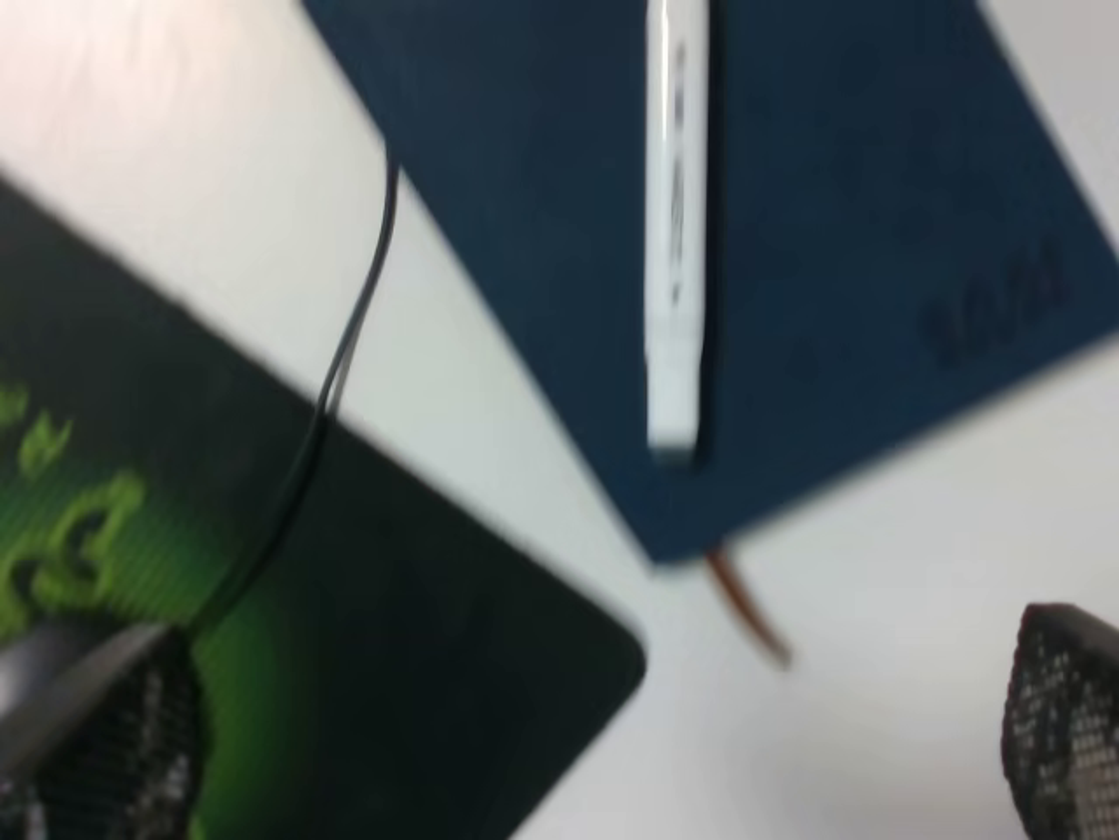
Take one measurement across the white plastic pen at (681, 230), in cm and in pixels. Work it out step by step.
True size ≈ 1.6 cm
Edge pixels: (645, 230), (704, 231)
Size in the image = √((704 - 645)² + (231 - 230)²) = 59 px
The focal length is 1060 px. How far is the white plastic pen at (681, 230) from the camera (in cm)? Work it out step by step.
Distance from the camera = focal length × true size / size in the image = 1060 × 1.6 / 59 = 28.7 cm
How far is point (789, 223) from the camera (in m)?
0.292
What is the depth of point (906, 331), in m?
0.295
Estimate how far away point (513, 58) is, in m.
0.288
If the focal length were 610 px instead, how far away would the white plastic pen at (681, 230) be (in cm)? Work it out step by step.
Distance from the camera = focal length × true size / size in the image = 610 × 1.6 / 59 = 16.5 cm
